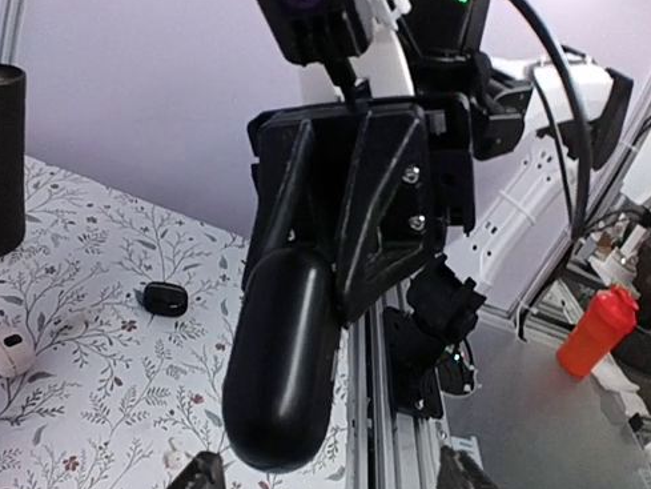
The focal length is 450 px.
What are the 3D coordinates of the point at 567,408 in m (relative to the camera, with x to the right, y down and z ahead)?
(0.383, 0.260, 0.619)

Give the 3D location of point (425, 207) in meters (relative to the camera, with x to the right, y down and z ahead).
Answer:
(0.039, -0.015, 0.176)

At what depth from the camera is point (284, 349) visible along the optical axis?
0.351ft

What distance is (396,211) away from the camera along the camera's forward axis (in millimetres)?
175

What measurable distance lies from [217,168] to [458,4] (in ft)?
1.796

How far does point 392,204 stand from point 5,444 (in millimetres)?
358

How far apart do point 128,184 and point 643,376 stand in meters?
2.170

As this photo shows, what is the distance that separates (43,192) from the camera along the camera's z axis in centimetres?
58.3

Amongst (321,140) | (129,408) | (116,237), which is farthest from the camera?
(116,237)

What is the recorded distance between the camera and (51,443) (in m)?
0.309

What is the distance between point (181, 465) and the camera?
345 mm

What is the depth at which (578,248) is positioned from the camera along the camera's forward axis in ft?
2.315

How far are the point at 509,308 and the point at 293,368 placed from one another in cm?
77.7

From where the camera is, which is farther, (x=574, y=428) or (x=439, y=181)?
(x=574, y=428)

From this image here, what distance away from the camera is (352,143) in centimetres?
18.1

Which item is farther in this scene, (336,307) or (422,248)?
(422,248)

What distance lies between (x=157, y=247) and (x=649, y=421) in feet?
2.831

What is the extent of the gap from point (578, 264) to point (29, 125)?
1413mm

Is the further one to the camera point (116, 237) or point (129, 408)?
point (116, 237)

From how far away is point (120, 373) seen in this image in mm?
401

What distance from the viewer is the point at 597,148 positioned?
0.426 meters

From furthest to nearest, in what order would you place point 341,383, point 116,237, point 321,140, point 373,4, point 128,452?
point 116,237 > point 341,383 > point 128,452 > point 321,140 > point 373,4

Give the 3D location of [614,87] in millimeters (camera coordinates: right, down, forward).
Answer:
(296, -161, 382)
